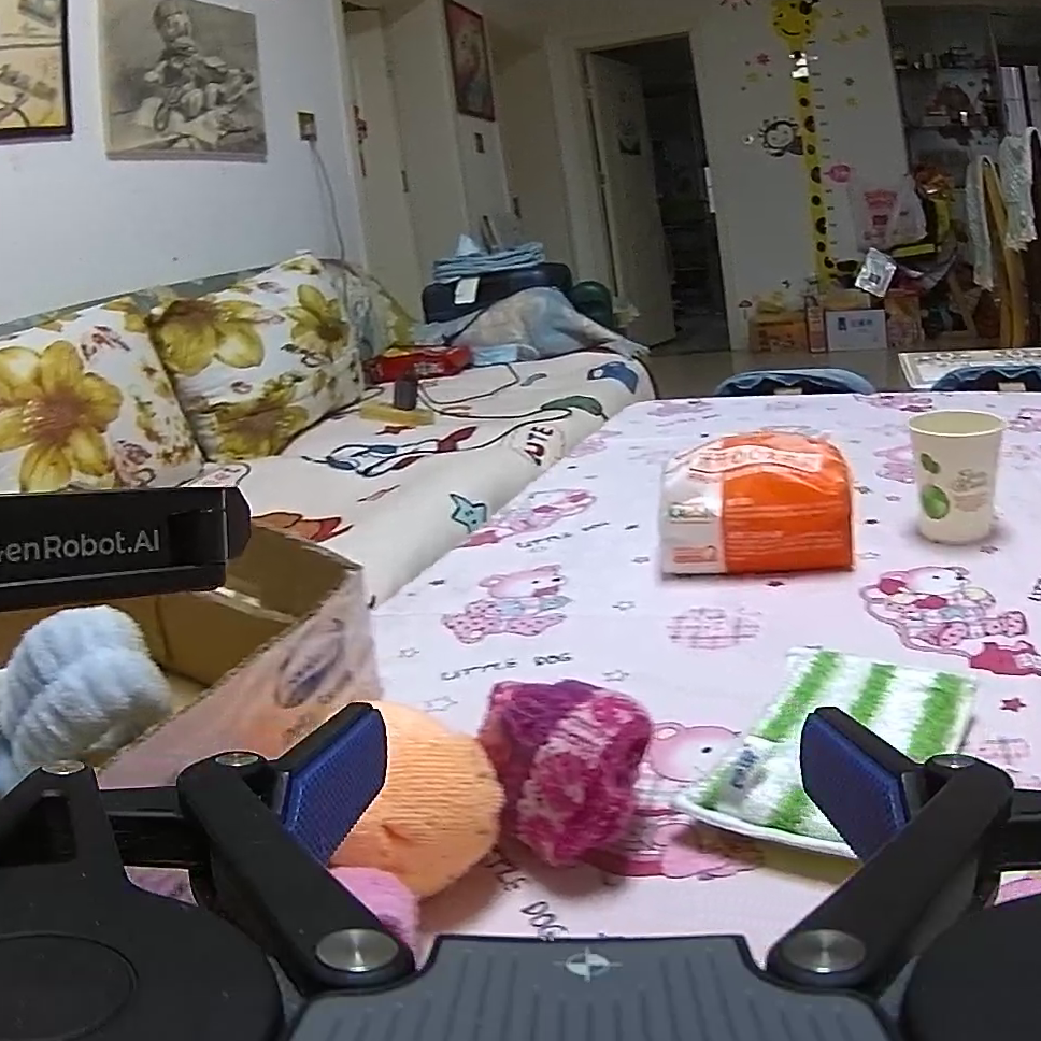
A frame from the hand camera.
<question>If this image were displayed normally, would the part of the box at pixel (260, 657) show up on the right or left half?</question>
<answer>Left</answer>
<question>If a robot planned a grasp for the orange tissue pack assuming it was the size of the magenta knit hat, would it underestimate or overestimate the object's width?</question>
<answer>Underestimate</answer>
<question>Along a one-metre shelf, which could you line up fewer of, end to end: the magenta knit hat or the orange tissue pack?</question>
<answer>The orange tissue pack</answer>
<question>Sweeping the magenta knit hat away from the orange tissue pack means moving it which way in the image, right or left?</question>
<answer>Left</answer>
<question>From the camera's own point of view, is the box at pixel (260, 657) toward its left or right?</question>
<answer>Left</answer>
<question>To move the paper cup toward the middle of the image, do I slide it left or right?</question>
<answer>Left</answer>
